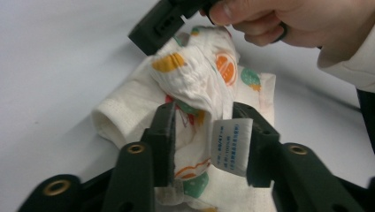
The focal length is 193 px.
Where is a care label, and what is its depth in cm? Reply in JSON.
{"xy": [231, 144], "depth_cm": 8.0}
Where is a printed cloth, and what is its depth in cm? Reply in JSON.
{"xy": [199, 79], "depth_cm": 9.4}
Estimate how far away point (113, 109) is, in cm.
10.4
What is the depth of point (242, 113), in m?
0.091
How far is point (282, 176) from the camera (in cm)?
6.5
